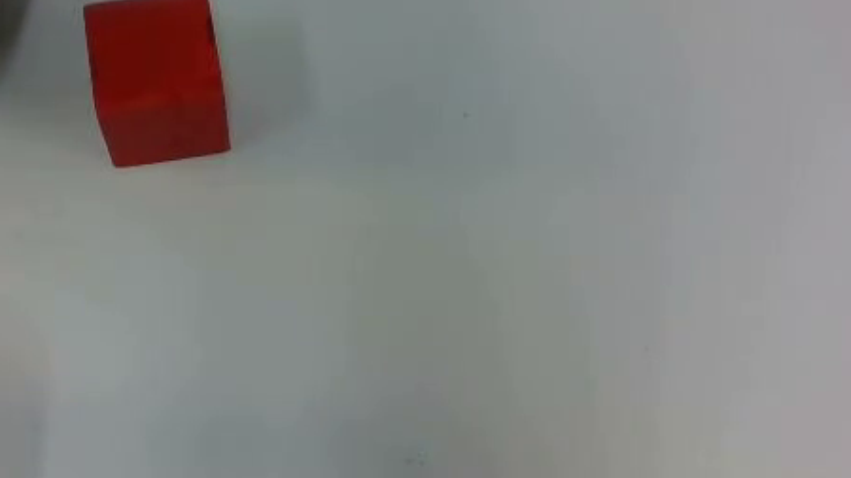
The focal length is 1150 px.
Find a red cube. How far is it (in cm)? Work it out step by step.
Pixel: (157, 80)
Edge pixels: (91, 88), (220, 69)
Span in the image = √((220 − 91)² + (88 − 69)²) = 130 px
Physical span ≈ 4.9 cm
Distance from the camera = focal length × physical span ÷ span in the image = 1150 × 4.9 ÷ 130 = 43.3 cm
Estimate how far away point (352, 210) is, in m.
0.469
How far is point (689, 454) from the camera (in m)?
0.429
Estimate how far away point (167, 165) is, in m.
0.479
